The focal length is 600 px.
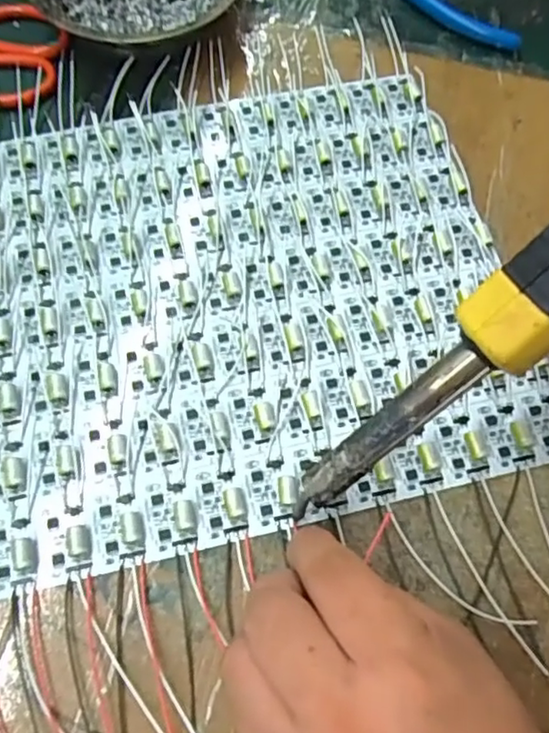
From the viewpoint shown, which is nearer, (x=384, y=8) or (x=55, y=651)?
(x=55, y=651)

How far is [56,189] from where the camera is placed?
1.069 ft

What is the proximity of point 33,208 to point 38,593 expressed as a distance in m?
0.19

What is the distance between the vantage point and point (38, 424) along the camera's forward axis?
273 millimetres

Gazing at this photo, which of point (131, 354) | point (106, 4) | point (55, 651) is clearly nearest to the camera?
point (55, 651)

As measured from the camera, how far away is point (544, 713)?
24.0 centimetres

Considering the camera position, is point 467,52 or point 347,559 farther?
point 467,52

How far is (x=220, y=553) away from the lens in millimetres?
258

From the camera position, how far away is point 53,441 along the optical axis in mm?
269

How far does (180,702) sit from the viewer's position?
0.756 feet

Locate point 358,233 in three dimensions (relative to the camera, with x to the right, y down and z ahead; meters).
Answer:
(0.045, -0.071, 0.321)

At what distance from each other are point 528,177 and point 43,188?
0.889 ft

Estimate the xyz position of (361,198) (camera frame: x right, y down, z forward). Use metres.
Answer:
(0.048, -0.091, 0.330)

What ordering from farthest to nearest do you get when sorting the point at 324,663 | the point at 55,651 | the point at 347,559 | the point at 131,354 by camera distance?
the point at 131,354 → the point at 55,651 → the point at 347,559 → the point at 324,663

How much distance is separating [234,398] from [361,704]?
14.5 cm

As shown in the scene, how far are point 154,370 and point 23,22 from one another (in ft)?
0.85

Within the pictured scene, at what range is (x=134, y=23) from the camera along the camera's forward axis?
356 mm

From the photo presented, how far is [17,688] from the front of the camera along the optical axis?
0.23 metres

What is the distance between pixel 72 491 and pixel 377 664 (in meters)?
0.15

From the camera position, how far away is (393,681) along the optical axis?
6.73 inches

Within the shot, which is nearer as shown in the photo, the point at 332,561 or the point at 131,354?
the point at 332,561

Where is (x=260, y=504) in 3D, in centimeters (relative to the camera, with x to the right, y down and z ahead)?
(-0.6, 6.1, 26.5)

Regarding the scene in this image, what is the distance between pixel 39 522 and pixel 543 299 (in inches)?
8.49
